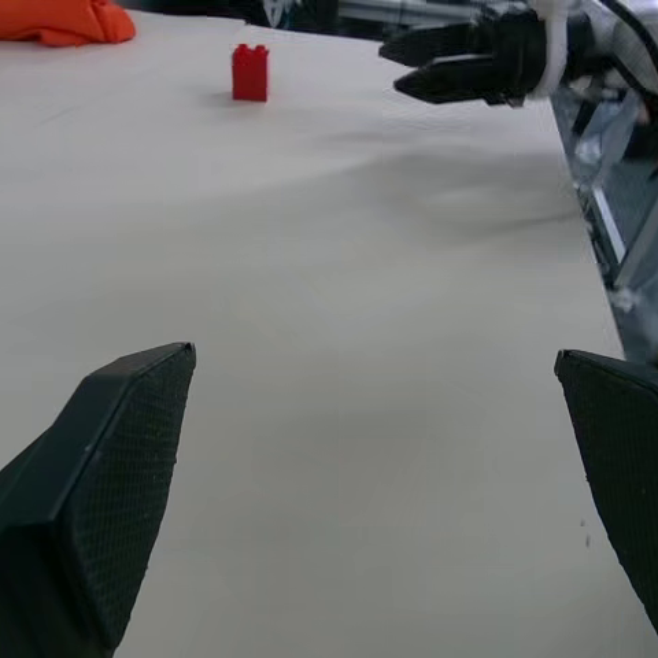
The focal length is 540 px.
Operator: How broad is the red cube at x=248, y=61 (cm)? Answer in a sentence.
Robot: It's about 2.9 cm across.
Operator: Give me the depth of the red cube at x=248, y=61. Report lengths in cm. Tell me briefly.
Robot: Close to 46.5 cm.
